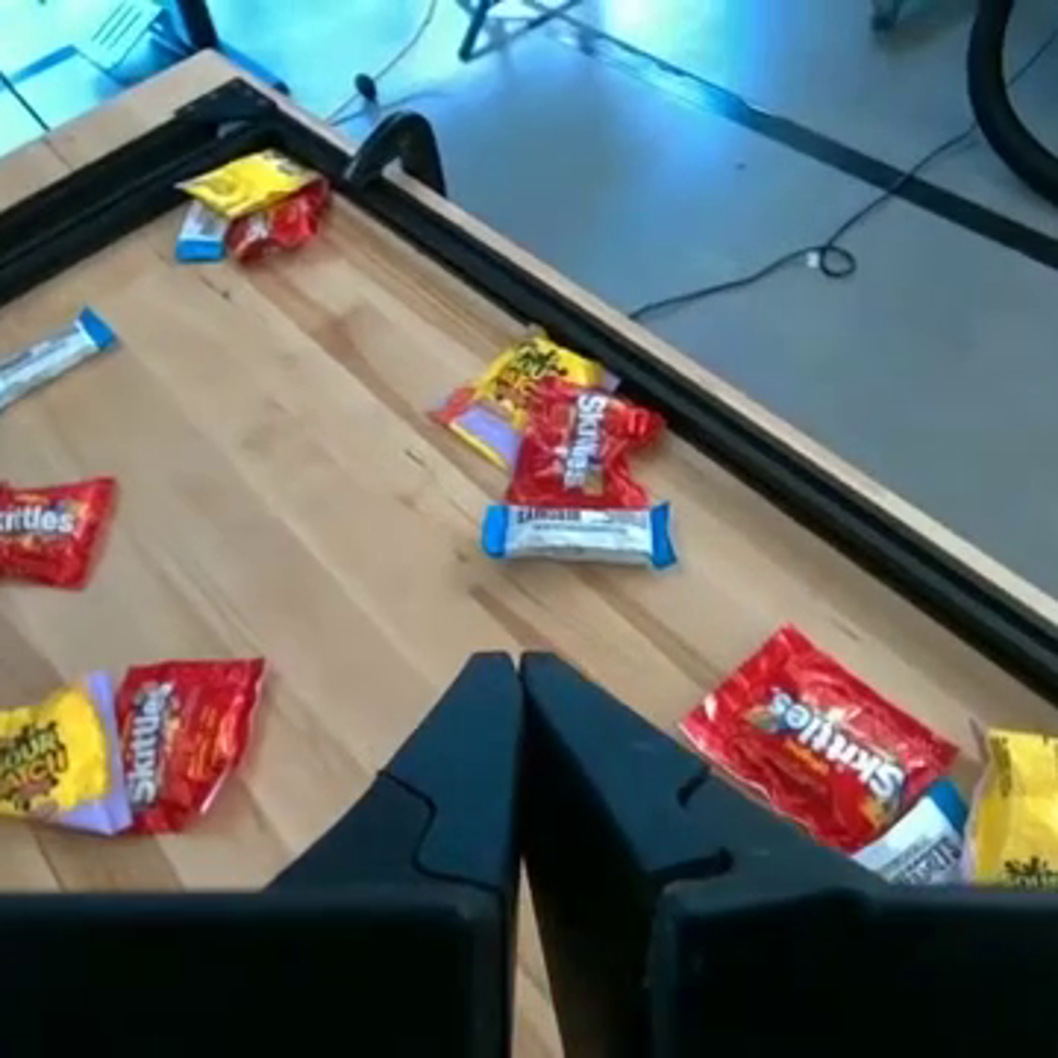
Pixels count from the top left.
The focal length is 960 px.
Question: Tell me if the red packet seen at [186, 700] would slide into a 3 centimetres opening without touching the sides. Answer yes or no.
Answer: no

Question: So which is further, the red candy seen at [824, 750] or the red packet seen at [186, 700]?
Answer: the red packet

Question: Tell which is farther away: the yellow candy seen at [36, 762] or the yellow wrapper seen at [1053, 806].
Answer: the yellow candy

